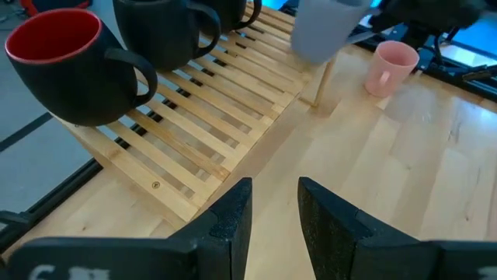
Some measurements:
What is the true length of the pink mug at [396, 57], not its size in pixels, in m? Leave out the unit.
0.123
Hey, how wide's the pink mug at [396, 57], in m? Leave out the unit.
0.078
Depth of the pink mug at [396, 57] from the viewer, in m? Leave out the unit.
0.566
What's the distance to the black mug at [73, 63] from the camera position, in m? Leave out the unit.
0.228
